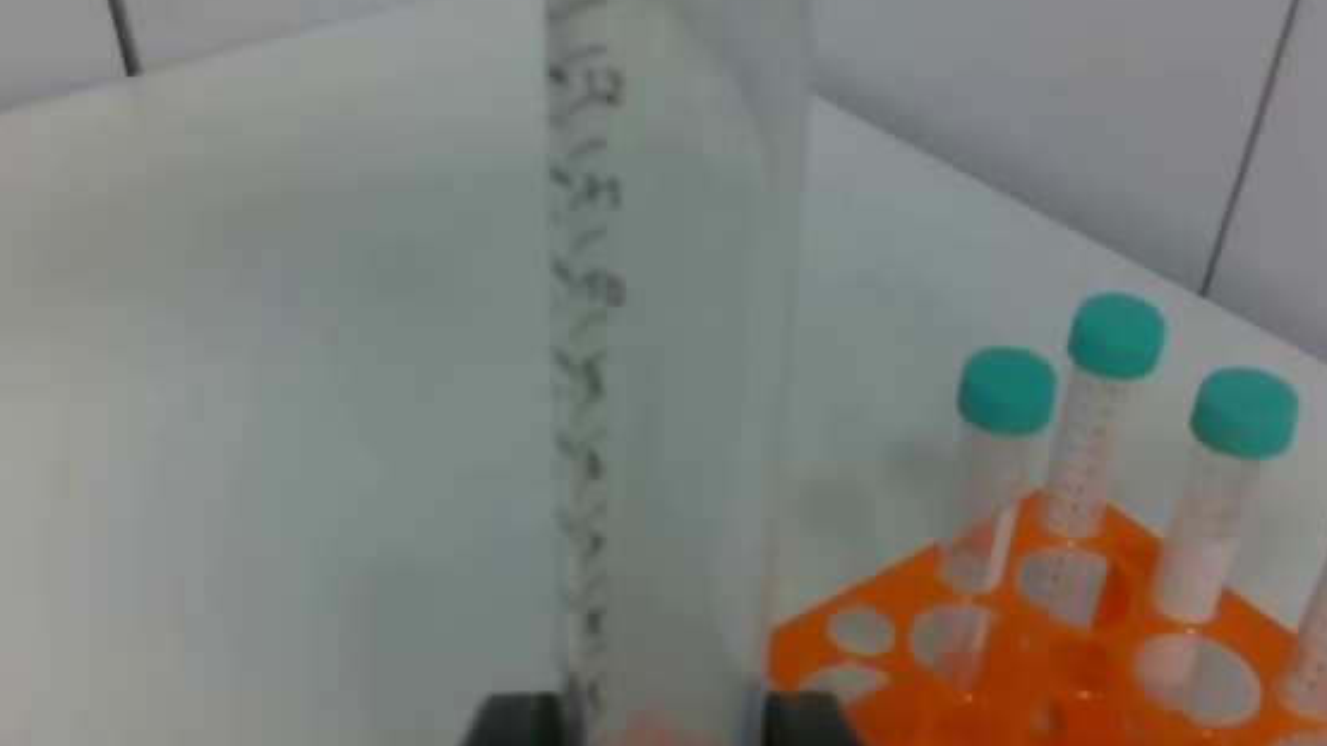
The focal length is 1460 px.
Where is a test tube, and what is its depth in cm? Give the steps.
Pixel: (1244, 408)
Endpoints: (1195, 623), (1256, 371)
Size in pixels = sqrt((1256 - 1195)**2 + (623 - 371)**2) = 259 px
True size ~ 6.4 cm
Depth = focal length * true size / size in pixels = 1460 * 6.4 / 259 = 36.1 cm
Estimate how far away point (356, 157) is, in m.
0.637
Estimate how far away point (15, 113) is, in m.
0.660
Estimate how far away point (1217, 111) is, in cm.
55.3
